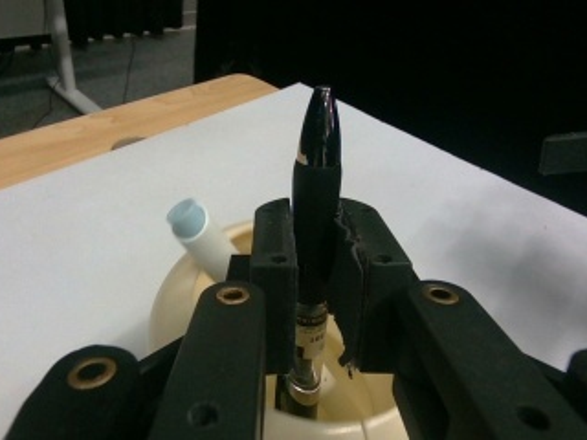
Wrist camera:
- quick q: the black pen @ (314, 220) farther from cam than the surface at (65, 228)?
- no
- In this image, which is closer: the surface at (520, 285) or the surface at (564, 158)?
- the surface at (564, 158)
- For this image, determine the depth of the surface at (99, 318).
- 21.6 centimetres
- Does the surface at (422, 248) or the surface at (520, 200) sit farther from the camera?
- the surface at (520, 200)
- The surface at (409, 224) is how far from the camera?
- 34.6 centimetres
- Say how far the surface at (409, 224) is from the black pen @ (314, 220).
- 27.9 centimetres
